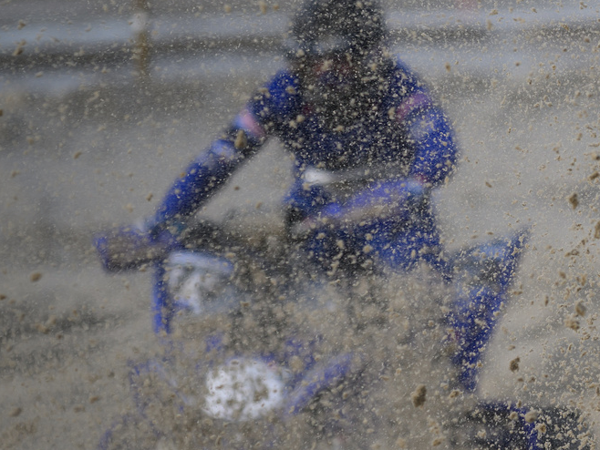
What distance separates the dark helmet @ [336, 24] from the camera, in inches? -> 68.2 in
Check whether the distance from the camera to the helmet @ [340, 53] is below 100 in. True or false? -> true
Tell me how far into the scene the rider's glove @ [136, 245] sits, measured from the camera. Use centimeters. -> 169.1 cm
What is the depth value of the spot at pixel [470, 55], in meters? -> 1.746 m
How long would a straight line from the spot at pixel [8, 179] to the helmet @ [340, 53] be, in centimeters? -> 82.5 cm
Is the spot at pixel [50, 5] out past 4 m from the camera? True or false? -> false
